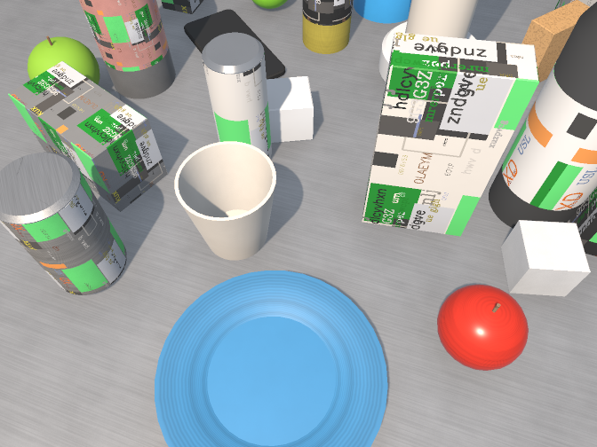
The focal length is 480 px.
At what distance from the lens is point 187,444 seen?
346mm

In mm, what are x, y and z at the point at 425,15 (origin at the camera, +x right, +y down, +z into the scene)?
(131, -215, 504)

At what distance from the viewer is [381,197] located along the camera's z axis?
43.1 centimetres

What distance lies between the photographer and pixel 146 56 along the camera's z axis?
52.7cm

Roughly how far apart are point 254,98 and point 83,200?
16.8 centimetres

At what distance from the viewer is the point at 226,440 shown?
354 millimetres

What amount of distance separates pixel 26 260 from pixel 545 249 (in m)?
0.458

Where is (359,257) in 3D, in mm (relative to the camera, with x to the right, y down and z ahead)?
(56, 31, 447)

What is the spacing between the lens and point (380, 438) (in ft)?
1.184

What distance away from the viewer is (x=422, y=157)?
0.380 meters

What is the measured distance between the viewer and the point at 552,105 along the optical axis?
0.363m

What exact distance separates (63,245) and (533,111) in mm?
380

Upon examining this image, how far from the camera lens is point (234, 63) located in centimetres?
39.5

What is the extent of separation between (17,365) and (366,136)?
398 mm

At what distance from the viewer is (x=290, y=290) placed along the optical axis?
1.363ft

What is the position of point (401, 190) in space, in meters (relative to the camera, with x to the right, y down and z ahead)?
(0.088, -0.029, 0.418)

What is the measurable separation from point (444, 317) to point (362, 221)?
13.1cm

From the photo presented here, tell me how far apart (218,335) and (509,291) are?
25.3cm
